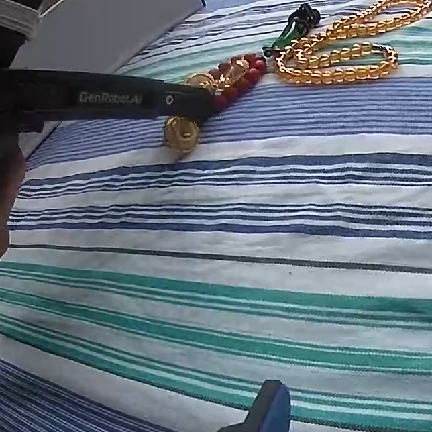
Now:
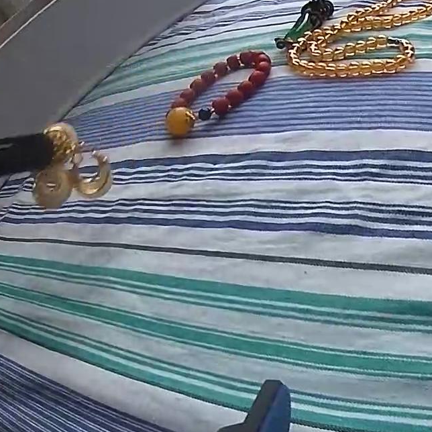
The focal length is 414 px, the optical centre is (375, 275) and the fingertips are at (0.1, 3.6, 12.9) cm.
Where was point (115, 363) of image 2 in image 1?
[110, 364]
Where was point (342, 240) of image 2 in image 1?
[325, 241]
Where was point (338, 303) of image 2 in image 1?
[322, 301]
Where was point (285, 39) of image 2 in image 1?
[272, 47]
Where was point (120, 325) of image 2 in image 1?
[115, 327]
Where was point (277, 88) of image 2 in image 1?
[264, 96]
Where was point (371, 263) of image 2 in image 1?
[354, 263]
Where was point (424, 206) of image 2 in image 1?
[405, 206]
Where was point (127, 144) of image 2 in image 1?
[118, 152]
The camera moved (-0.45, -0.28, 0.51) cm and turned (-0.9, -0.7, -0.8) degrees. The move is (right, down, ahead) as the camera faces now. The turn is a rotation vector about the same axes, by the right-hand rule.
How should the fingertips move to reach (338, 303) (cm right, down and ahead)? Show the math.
Same point in image 1: (322, 301)
Lens distortion: small
With the camera's turn undone = (322, 301) rotated by (0.9, 0.7, 0.8) degrees = (327, 294)
Disparity in x = 327 - 338 = -11 px
Pixels from centre = 327 - 375 = -48 px
Depth = (focal length * move right - pixels from centre * move ahead) / disparity = (414 * (-0.45) - (-48) * 0.51) / (-11) = (-186.3 - (-24.48)) / (-11) = -161.82 / (-11) = 14.7 cm
Right of the camera = (x - centre x) * depth / focal length = (338 - 375) * 14.7 / 414 = -1.3 cm
Down from the camera = (y - centre y) * depth / focal length = (303 - 275) * 14.7 / 414 = 1.0 cm
From the fingertips = (right, down, depth) - fingertips = (-1.3, 1.0, 14.7) - (0.1, 3.6, 12.9) = (-1.4, -2.6, 1.8) cm
Between the fingers? no
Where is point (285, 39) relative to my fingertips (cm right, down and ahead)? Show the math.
Same point in image 1: (272, 47)
Lens distortion: too large to triangulate
Depth by eye ≈ 23.7 cm
Right of the camera ≈ -6.0 cm
Down from the camera ≈ -15.7 cm
From the fingertips = (right, down, depth) - fingertips = (-6.0, -15.7, 23.7) - (0.1, 3.6, 12.9) = (-6.1, -19.3, 10.8) cm
Between the fingers? no
